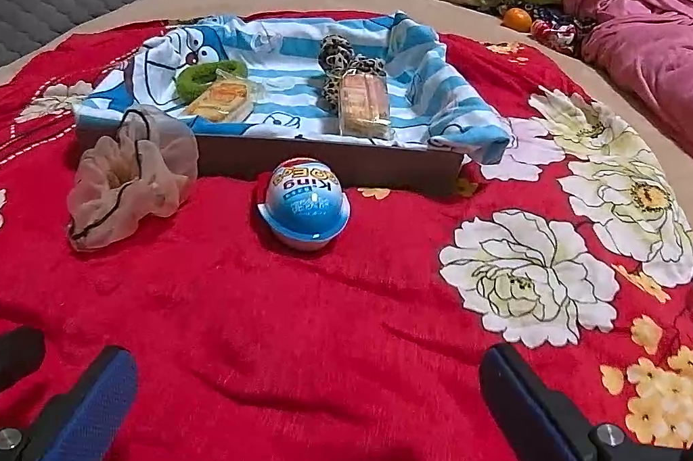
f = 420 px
Q1. The green scrunchie is fixed in place; which horizontal direction should the blue egg be shifted to reach it?
Options: left | right
A1. left

Q2. Is the width of the blue egg too great for fingers that open to 3 centimetres?
Options: No | Yes
A2. Yes

Q3. For the blue egg to reach the green scrunchie, which depth direction relative to the camera is needed: farther or closer?
Options: closer | farther
A3. farther

Q4. For moving the green scrunchie to the blue egg, state the direction in the image: up or down.
Options: down | up
A4. down

